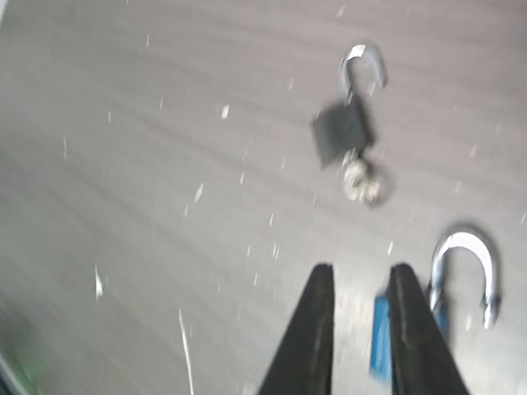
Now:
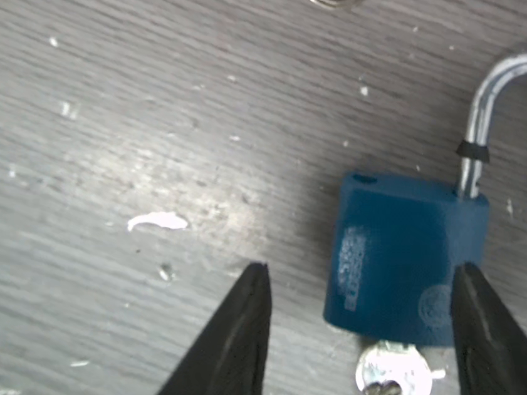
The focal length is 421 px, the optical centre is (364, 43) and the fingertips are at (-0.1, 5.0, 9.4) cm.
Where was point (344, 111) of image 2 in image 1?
[380, 260]
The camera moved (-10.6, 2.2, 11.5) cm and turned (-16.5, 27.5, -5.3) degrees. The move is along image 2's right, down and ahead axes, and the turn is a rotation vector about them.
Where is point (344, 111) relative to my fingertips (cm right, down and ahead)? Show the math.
Match in image 1: (380, 260)
Lens distortion: small
Without the rotation = (380, 260) rotated by (16.5, -27.5, 5.3) degrees = (158, 127)
Disparity in x = 158 - 344 = -186 px
Pixels from centre = 158 - 364 = -206 px
Depth = (focal length * move right - pixels from centre * move ahead) / disparity = (421 * (-10.6) - (-206) * 11.5) / (-186) = (-4462.6 - (-2369)) / (-186) = -2093.6 / (-186) = 11.3 cm
Right of the camera = (x - centre x) * depth / focal length = (344 - 364) * 11.3 / 421 = -0.5 cm
Down from the camera = (y - centre y) * depth / focal length = (111 - 43) * 11.3 / 421 = 1.8 cm
Offset = (right, down, depth) - fingertips = (-0.5, 1.8, 11.3) - (-0.1, 5.0, 9.4) = (-0.4, -3.2, 1.9) cm
Between the fingers? no
